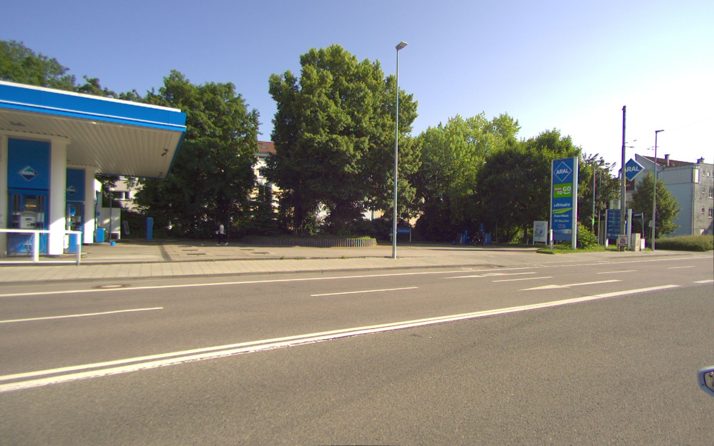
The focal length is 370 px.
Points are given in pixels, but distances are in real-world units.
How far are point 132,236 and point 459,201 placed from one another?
31558 millimetres

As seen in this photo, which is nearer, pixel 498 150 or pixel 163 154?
pixel 163 154

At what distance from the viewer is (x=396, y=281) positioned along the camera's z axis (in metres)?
10.1

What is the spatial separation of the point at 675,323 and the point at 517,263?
1149 cm

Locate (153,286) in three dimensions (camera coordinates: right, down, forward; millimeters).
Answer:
(-5005, 1421, 8893)

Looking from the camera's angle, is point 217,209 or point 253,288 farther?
point 217,209

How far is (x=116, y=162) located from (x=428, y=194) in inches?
1361

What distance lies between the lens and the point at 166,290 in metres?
8.30

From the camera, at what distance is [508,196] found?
34981 millimetres

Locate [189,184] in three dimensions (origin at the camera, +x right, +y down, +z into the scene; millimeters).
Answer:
(-16517, -3872, 35436)

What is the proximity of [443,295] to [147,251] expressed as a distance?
1504 centimetres

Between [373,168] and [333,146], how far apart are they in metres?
7.54

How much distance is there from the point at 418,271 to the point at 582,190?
31036mm

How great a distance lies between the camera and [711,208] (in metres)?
54.5

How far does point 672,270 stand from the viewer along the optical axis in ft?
45.8

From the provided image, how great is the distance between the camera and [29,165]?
1429cm

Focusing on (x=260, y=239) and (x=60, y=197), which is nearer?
(x=60, y=197)

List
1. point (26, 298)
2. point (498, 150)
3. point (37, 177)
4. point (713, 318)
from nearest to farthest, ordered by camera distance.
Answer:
1. point (713, 318)
2. point (26, 298)
3. point (37, 177)
4. point (498, 150)

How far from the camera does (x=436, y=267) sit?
14.9 meters

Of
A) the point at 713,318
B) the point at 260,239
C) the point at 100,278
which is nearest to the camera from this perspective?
the point at 713,318

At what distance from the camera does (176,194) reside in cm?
3415

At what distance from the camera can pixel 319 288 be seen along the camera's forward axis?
8.68 metres

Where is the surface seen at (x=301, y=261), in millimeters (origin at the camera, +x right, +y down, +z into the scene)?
(-2307, 1346, 14527)
